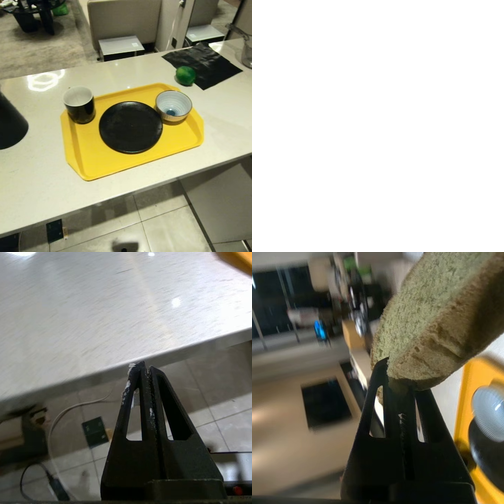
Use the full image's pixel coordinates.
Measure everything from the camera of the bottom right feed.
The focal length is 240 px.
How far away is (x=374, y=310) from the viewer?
339.9cm

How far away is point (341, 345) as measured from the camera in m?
5.123

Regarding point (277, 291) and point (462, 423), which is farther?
point (277, 291)

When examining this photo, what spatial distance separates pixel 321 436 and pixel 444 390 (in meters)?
3.232

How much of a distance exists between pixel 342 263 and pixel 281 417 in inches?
106.40

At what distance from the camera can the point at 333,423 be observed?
12.609ft

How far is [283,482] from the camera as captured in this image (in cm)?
314.0

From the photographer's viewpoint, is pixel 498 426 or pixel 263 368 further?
pixel 263 368

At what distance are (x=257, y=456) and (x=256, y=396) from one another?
5.065 ft

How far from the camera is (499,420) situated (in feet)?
1.687

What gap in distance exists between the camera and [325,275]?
398.0 cm

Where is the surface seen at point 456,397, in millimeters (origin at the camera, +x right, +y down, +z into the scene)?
(237, 58, 736)

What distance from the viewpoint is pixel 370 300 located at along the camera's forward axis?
339.2 centimetres

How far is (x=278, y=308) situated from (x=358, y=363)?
187.6 cm

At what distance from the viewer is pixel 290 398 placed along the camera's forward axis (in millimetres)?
4521

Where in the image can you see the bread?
(451, 315)

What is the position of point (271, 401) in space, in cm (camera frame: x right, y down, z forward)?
(-201.1, 44.5, 449.9)

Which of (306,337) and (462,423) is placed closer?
(462,423)
